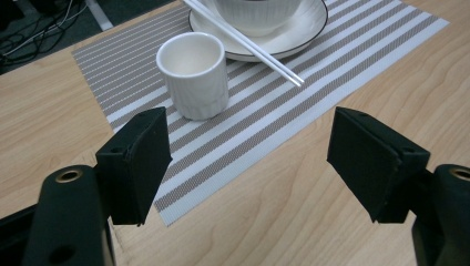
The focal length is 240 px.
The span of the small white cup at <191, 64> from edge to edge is 5.7 cm.
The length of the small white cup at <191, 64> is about 8.5 cm.
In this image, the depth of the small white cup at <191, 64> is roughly 25.7 cm.
